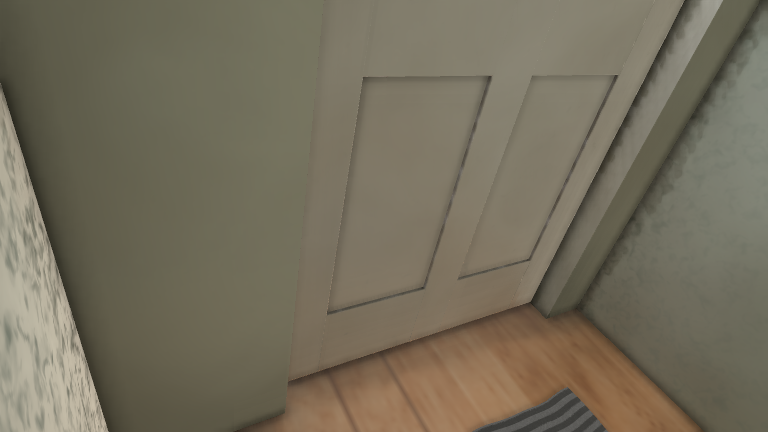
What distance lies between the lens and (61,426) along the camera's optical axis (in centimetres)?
49.2

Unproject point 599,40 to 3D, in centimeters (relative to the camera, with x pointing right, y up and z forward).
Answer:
(45.7, 37.2, 98.3)

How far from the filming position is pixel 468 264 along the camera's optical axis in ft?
4.194

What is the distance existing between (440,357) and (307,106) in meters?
0.926

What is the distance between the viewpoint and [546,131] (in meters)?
1.094

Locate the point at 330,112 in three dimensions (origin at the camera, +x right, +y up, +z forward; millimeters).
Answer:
(-90, 173, 776)

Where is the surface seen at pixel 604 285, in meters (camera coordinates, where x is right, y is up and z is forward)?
(0.717, -0.226, 1.508)

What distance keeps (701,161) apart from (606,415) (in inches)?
28.66

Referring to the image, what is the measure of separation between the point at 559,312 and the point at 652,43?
2.895ft

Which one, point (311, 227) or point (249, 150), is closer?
point (249, 150)

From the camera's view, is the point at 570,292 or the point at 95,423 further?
the point at 570,292

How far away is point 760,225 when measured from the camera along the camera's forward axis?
110.8 cm

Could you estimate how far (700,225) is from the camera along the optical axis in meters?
1.225

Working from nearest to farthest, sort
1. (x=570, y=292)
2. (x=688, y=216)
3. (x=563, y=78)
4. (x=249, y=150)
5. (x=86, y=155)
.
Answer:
1. (x=86, y=155)
2. (x=249, y=150)
3. (x=563, y=78)
4. (x=688, y=216)
5. (x=570, y=292)

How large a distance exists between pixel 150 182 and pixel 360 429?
0.798m

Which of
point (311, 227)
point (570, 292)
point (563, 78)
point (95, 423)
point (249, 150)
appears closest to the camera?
point (249, 150)

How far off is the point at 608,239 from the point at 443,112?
0.808 meters

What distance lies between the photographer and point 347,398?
3.891ft

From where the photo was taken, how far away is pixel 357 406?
117.3 cm

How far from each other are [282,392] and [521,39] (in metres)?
0.910

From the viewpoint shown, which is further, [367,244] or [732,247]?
[732,247]

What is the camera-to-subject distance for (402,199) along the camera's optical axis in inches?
39.30

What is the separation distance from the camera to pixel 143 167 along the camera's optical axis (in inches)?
23.83
